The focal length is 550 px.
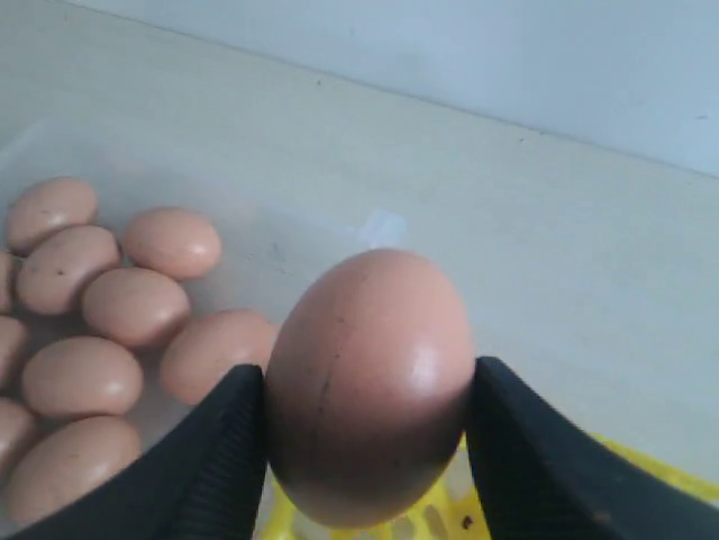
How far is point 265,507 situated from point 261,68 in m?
0.352

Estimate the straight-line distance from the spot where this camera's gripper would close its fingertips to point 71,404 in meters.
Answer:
0.188

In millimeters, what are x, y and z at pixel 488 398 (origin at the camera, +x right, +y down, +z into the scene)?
(24, 27, 101)

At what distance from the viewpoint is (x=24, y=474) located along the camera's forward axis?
0.765ft

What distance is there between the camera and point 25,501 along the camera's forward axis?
0.226 m

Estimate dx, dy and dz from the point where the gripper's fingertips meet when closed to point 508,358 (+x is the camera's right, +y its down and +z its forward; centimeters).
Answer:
(8.2, 2.7, 18.9)

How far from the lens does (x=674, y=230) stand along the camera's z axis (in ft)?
1.177

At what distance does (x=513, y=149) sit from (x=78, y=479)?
332 millimetres

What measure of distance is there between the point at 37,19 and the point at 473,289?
0.468 metres

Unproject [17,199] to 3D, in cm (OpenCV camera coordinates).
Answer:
(-21.0, -3.0, 34.5)

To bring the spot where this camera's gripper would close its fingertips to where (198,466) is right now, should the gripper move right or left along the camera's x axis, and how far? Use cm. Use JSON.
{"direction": "left", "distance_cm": 2.4}

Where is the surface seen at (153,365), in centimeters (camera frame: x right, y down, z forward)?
(-11.0, 6.3, 30.1)

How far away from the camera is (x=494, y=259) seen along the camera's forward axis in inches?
13.71

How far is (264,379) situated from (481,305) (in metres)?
0.235

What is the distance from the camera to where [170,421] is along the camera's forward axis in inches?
11.36

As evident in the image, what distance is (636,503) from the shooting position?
66 mm

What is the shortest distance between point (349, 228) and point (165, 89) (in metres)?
0.259

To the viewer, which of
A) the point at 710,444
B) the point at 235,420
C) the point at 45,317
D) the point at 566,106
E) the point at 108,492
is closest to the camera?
the point at 108,492

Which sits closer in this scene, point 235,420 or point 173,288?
point 235,420

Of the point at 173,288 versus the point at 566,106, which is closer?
the point at 173,288

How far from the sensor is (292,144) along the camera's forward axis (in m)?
0.412

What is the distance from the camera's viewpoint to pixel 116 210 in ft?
1.218

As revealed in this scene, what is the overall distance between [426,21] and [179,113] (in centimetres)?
20.0

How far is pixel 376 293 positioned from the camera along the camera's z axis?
10.7 cm

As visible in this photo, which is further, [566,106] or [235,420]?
[566,106]

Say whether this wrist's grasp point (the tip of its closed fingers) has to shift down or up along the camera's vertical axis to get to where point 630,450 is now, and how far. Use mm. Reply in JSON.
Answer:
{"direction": "down", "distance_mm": 58}

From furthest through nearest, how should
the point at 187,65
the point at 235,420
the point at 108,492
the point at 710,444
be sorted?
1. the point at 187,65
2. the point at 710,444
3. the point at 235,420
4. the point at 108,492
